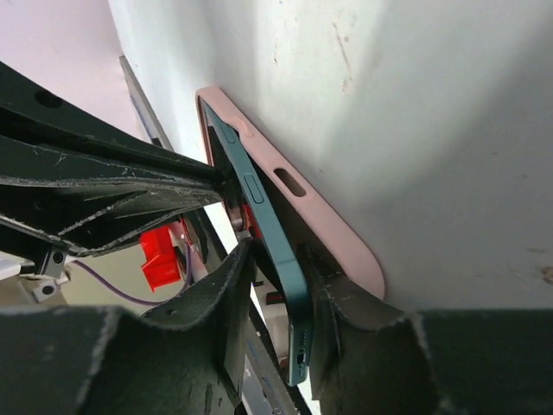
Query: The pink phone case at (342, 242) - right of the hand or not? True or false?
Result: True
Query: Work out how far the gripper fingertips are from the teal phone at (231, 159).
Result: Right now, the teal phone at (231, 159) is 4.1 cm from the gripper tips.
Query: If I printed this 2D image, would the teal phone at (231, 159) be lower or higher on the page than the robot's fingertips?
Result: In the 2D image, the teal phone at (231, 159) appears higher than the robot's fingertips.
